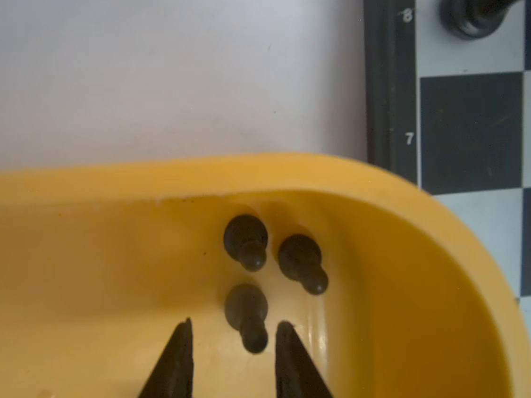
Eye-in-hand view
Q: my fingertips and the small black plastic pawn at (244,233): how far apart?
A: 3.2 centimetres
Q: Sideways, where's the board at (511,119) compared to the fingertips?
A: right: 9.1 centimetres
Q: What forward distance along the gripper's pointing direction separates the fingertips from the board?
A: 3.5 centimetres
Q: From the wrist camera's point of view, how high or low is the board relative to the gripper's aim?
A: up: 5.3 centimetres
